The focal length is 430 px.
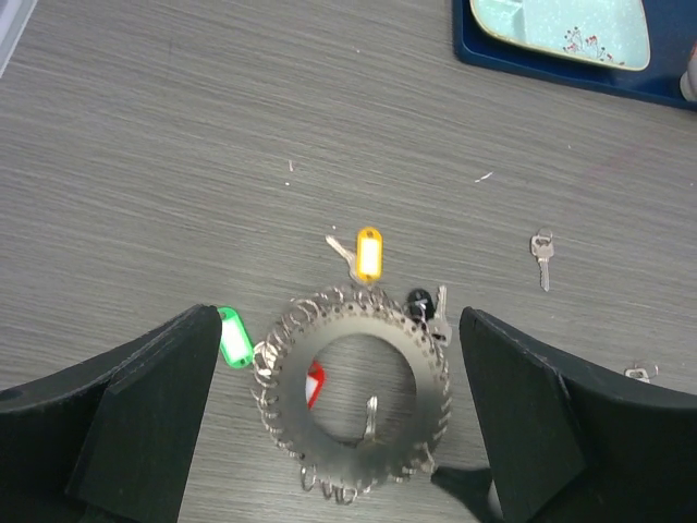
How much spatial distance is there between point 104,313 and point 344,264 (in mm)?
188

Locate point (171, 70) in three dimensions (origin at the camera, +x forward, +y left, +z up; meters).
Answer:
(0.372, 0.156, 0.170)

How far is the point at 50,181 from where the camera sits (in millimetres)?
329

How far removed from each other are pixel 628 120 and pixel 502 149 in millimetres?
170

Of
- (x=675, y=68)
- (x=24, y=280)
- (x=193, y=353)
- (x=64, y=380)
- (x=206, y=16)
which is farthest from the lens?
(x=675, y=68)

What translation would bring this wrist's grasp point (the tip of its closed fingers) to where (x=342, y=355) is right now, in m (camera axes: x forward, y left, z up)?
(0.194, 0.002, -0.055)

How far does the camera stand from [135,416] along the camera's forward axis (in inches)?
3.51

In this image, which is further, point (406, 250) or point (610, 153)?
point (610, 153)

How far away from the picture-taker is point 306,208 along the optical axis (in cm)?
36.7

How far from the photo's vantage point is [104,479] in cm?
7.7

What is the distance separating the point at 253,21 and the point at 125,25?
0.366ft

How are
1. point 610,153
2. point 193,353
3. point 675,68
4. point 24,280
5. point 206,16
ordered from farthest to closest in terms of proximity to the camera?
point 675,68, point 610,153, point 206,16, point 24,280, point 193,353

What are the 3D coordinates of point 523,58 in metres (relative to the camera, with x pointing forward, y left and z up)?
(0.443, -0.181, 0.215)

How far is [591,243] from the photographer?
41.9cm

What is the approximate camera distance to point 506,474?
109 mm

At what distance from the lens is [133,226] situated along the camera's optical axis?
334 mm

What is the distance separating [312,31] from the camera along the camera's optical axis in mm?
411

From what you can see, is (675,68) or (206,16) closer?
(206,16)

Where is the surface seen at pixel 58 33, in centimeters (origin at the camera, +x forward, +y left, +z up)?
(35.8, 24.7, 19.5)

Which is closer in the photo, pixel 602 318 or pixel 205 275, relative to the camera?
pixel 205 275

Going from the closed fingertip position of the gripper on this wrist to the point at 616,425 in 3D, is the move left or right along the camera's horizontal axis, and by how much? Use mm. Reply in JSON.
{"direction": "right", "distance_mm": 44}

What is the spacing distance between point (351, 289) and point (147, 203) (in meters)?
0.18

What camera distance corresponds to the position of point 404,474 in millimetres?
316

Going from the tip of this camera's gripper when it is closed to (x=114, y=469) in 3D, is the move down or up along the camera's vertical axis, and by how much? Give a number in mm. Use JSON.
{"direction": "down", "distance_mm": 21}

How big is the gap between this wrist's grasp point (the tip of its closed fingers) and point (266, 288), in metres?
0.20

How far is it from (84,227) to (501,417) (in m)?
0.33

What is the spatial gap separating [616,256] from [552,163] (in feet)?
0.37
